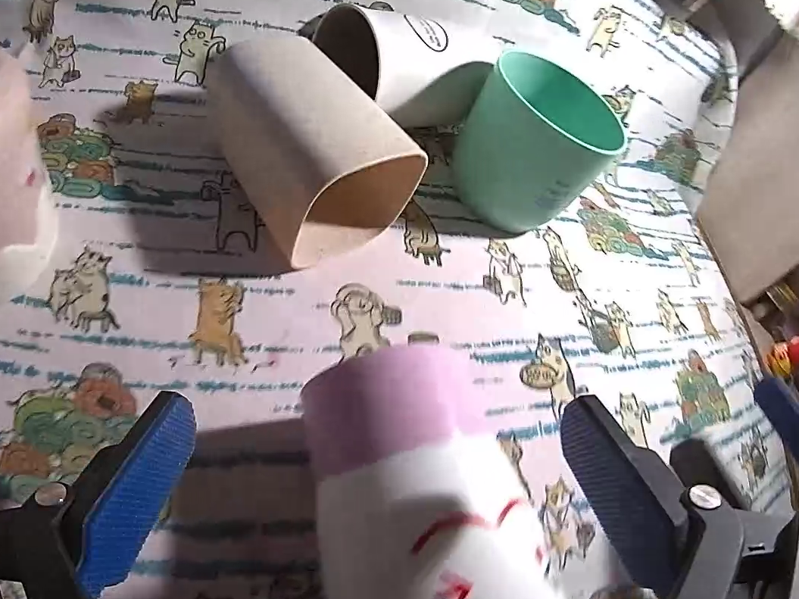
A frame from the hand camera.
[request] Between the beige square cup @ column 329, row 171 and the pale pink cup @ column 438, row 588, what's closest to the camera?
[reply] the pale pink cup
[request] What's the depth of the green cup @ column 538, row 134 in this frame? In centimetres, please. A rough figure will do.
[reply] roughly 22 centimetres
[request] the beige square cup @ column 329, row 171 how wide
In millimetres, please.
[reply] roughly 74 millimetres
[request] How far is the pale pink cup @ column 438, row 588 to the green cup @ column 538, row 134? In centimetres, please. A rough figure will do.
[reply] roughly 21 centimetres
